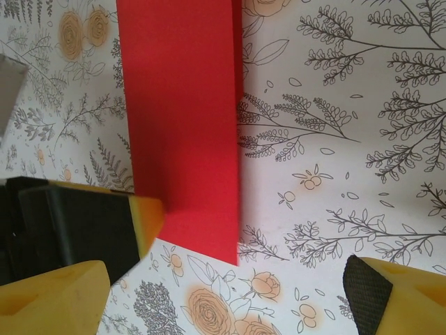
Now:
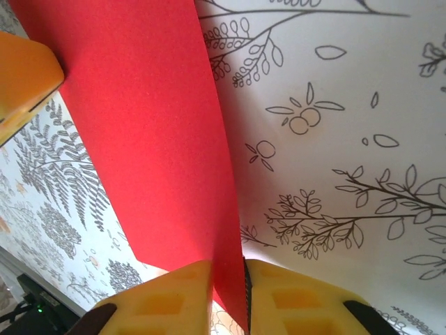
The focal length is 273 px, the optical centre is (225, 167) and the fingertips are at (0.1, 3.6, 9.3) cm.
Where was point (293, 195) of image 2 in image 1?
[303, 224]
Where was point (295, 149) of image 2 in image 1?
[306, 197]
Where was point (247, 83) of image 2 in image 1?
[283, 160]
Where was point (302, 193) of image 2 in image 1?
[308, 223]
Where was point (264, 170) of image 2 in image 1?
[287, 209]
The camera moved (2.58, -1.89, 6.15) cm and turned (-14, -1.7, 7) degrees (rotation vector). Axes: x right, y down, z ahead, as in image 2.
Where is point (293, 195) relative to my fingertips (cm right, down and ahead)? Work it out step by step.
Match in image 1: (303, 224)
Lens distortion: small
With the camera's turn undone = (303, 224) rotated by (14, 1.7, -7) degrees = (313, 147)
Shift in y = 147 − 195 = -48 px
Pixels from centre = 147 − 167 = -20 px
Depth = (focal length × move down − pixels from centre × move ahead) / shift = (273 × (-1.89) − (-20) × 6.15) / (-48) = (-515.97 − (-123)) / (-48) = -392.97 / (-48) = 8.2 cm
Right of the camera = (x − centre x) × depth / focal length = (293 − 225) × 8.2 / 273 = 2.0 cm
Down from the camera = (y − centre y) × depth / focal length = (195 − 167) × 8.2 / 273 = 0.8 cm
Offset = (right, down, depth) − fingertips = (2.0, 0.8, 8.2) − (0.1, 3.6, 9.3) = (1.9, -2.8, -1.1) cm
Between the fingers? no
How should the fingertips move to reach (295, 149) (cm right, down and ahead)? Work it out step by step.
Match in image 1: (306, 197)
Lens distortion: small
With the camera's turn undone = (306, 197) rotated by (14, 1.7, -7) degrees = (315, 119)
Shift in y = 119 − 149 = -30 px
Pixels from centre = 119 − 167 = -48 px
Depth = (focal length × move down − pixels from centre × move ahead) / shift = (273 × (-1.89) − (-48) × 6.15) / (-30) = (-515.97 − (-295.2)) / (-30) = -220.77 / (-30) = 7.4 cm
Right of the camera = (x − centre x) × depth / focal length = (295 − 225) × 7.4 / 273 = 1.9 cm
Down from the camera = (y − centre y) × depth / focal length = (149 − 167) × 7.4 / 273 = -0.5 cm
Offset = (right, down, depth) − fingertips = (1.9, -0.5, 7.4) − (0.1, 3.6, 9.3) = (1.8, -4.1, -1.9) cm
Between the fingers? no
